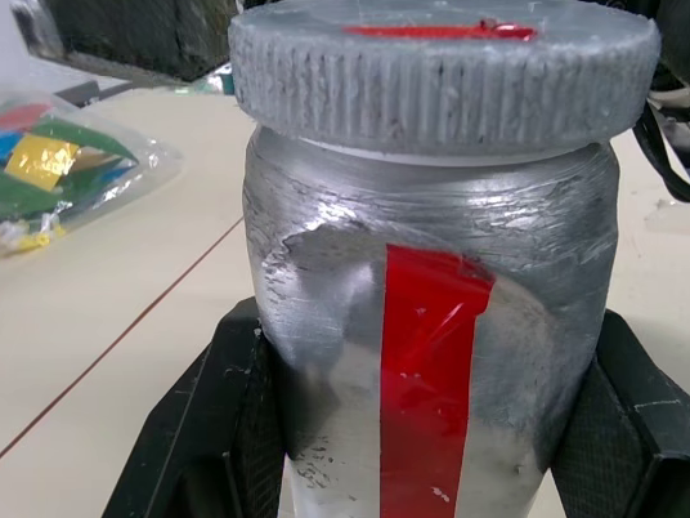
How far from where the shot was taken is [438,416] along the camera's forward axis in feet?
0.211

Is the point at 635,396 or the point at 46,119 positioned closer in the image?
the point at 635,396

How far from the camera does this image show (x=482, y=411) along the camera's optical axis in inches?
2.51

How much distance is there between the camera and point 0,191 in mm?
345

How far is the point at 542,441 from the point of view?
7.0 cm

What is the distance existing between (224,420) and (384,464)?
0.078ft

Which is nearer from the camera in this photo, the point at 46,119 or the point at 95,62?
the point at 95,62

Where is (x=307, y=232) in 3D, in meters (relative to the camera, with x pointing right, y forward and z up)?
(-0.004, 0.060, 0.003)

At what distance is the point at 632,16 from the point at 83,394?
27.3 cm

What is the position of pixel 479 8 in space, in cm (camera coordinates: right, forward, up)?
(1.7, 6.4, 3.2)

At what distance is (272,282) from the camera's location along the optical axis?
0.066 m

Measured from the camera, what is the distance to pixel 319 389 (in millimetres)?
69

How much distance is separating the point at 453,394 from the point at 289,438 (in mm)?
31

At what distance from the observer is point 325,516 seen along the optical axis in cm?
8.4

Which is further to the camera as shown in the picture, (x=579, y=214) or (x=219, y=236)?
(x=219, y=236)

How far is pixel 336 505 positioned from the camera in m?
0.080

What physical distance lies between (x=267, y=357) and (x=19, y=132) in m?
0.400
